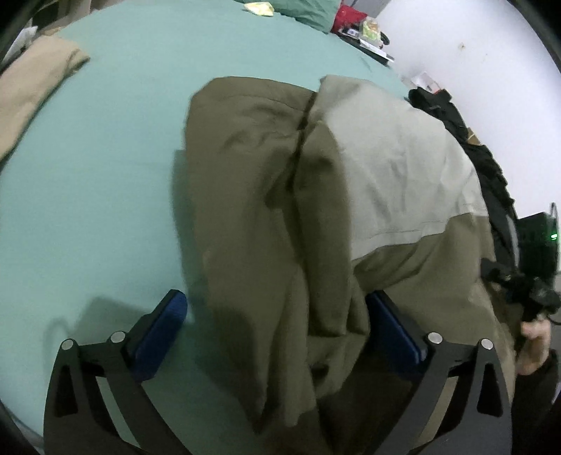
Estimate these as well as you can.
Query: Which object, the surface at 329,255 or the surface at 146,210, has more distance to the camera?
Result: surface at 146,210
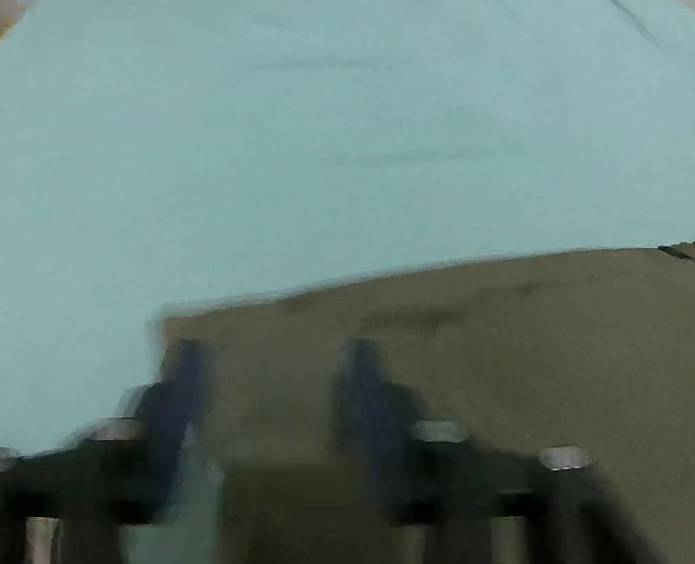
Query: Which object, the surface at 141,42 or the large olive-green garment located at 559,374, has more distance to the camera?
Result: surface at 141,42
